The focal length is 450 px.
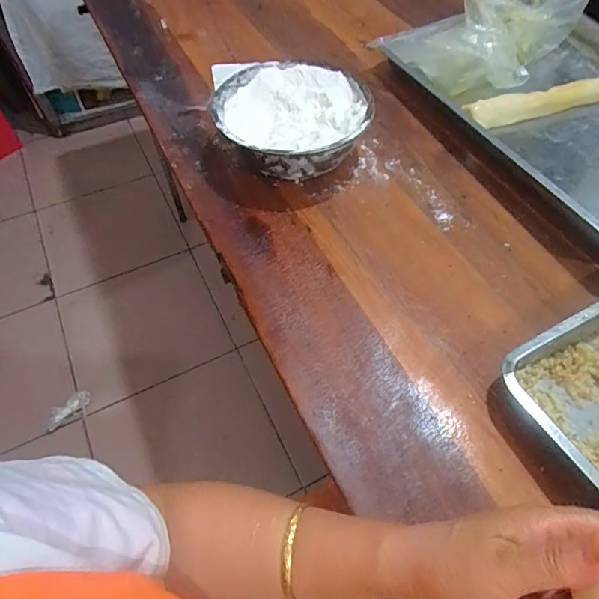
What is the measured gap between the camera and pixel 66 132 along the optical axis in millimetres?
1864

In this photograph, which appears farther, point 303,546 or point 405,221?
point 405,221

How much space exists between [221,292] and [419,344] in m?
0.96

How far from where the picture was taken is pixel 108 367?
1.25m

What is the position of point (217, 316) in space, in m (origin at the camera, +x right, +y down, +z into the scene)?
(-0.241, 0.049, 1.355)

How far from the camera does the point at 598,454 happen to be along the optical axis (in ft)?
1.34

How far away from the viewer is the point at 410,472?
426 millimetres

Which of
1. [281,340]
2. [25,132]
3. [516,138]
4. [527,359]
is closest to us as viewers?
[527,359]

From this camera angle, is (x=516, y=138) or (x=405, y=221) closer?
(x=405, y=221)

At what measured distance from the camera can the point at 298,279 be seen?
0.56m

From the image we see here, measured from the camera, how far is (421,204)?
624 mm

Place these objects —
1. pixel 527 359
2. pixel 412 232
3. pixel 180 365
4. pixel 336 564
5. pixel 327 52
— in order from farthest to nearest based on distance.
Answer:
pixel 180 365 > pixel 327 52 > pixel 412 232 > pixel 527 359 > pixel 336 564

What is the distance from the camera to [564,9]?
2.459ft

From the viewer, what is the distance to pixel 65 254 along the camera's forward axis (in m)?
1.46

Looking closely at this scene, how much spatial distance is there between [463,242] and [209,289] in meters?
0.97

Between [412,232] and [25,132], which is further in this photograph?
[25,132]

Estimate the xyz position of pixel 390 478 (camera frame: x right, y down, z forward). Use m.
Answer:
(0.087, 0.169, 0.424)

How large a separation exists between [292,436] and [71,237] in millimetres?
984

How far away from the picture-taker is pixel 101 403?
117.7 cm

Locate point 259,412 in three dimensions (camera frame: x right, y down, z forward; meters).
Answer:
(-0.101, 0.290, 1.169)

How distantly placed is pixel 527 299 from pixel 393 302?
164 millimetres

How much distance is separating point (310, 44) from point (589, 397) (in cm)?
82.5

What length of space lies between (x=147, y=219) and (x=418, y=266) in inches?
48.51
